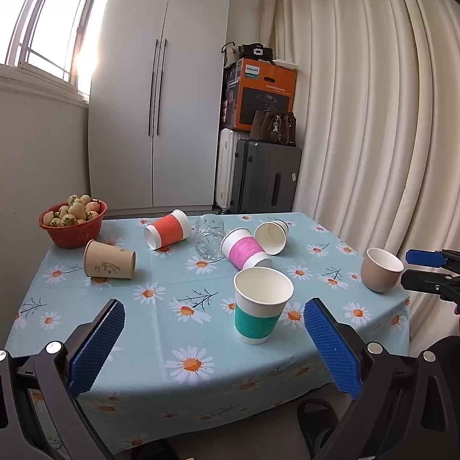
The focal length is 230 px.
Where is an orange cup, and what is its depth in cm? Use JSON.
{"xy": [166, 229], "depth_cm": 48.0}
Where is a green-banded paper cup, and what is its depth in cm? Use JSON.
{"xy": [261, 306], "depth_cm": 24.2}
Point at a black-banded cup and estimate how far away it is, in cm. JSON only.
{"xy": [271, 236], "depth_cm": 50.3}
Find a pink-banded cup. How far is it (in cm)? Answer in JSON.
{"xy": [244, 248], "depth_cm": 41.7}
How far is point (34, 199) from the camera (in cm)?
72.5
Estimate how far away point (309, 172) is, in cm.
132.1
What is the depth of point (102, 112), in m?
1.29
